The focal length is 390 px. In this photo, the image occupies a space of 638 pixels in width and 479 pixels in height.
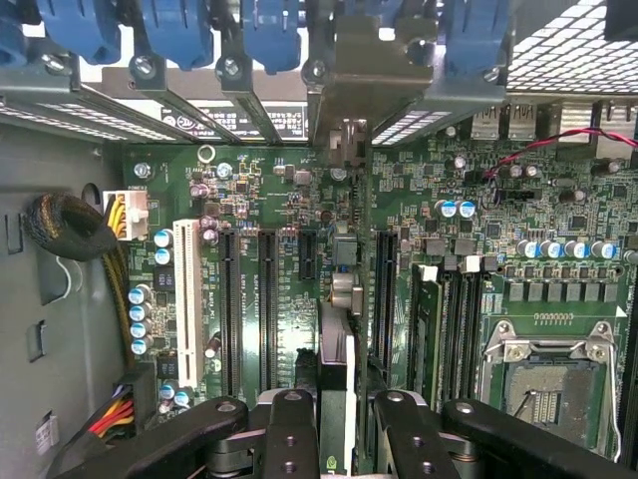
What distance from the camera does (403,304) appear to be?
211mm

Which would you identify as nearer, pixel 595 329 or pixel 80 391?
pixel 80 391

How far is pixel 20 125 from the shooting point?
128mm

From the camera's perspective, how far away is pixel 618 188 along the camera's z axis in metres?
0.206

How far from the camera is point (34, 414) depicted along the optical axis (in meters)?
0.149

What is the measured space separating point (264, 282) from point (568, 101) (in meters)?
0.165

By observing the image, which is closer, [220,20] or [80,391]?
[220,20]

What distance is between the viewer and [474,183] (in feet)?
0.661

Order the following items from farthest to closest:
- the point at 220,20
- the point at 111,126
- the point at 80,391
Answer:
the point at 80,391 > the point at 111,126 > the point at 220,20

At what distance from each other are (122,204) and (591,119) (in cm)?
21.6

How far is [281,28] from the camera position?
0.078 meters

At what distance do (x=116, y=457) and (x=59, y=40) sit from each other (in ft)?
0.283

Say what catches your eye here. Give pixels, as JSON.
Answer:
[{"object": "gpu", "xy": [336, 349]}]

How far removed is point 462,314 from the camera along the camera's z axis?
0.211 m

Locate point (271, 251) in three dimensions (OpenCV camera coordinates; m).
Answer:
(-0.024, 0.004, 0.204)

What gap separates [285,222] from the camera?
205 millimetres

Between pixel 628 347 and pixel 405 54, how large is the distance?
22.7 centimetres

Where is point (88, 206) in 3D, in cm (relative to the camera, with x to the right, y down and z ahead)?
(-10.1, -1.7, 17.1)
